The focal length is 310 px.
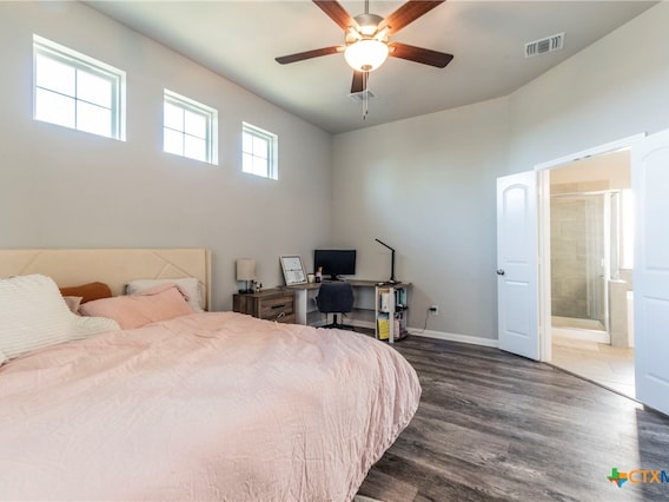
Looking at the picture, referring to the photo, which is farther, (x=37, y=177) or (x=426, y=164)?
(x=426, y=164)

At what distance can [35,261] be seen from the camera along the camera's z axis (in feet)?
7.20

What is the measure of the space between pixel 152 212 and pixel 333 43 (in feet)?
7.77

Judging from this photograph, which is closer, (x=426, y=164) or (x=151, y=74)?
(x=151, y=74)

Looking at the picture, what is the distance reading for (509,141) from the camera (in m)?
4.16

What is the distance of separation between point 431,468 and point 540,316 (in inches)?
102

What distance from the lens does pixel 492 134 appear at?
168 inches

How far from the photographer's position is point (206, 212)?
137 inches

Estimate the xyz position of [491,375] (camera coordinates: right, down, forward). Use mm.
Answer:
(1606, 1270, 3227)

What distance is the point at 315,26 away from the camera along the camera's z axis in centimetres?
274

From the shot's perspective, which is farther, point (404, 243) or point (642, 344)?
point (404, 243)

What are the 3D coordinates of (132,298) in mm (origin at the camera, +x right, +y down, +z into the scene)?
(-1524, 359, 2343)

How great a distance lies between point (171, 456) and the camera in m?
0.86

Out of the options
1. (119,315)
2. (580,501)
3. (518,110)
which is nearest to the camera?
(580,501)

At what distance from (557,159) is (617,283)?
2230mm

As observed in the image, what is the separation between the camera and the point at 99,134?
8.58ft

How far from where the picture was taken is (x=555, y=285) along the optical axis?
17.0 ft

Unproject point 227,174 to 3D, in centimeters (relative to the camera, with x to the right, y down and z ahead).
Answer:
(-128, -91, 372)

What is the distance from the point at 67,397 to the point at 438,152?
475 cm

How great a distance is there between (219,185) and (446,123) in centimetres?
330

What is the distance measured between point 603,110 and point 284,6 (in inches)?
120

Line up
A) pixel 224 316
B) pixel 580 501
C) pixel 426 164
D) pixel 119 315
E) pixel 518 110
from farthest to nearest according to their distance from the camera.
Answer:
pixel 426 164 → pixel 518 110 → pixel 224 316 → pixel 119 315 → pixel 580 501

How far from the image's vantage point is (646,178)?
2582mm
